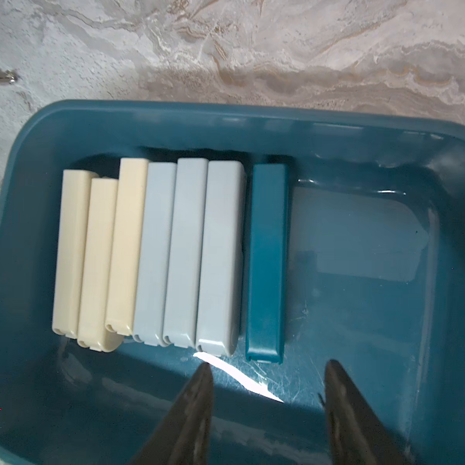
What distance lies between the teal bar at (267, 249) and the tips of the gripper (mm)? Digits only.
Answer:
102
